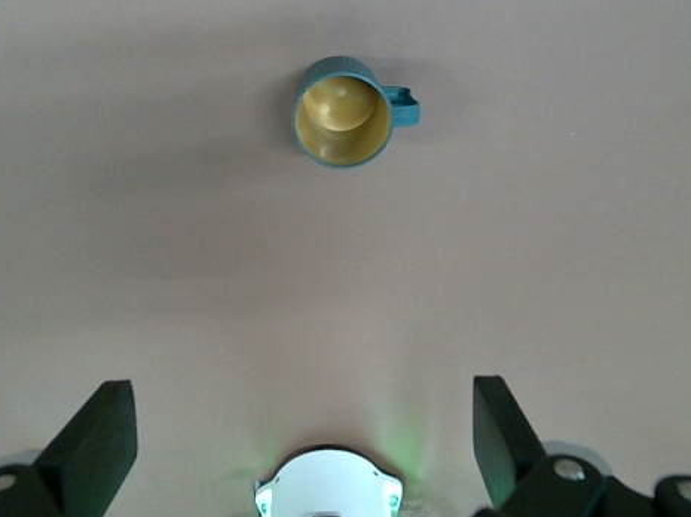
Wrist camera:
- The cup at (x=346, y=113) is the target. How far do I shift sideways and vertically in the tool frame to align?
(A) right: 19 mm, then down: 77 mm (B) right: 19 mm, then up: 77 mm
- (B)
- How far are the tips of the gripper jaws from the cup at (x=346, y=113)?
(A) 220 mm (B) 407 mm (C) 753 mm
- (B)
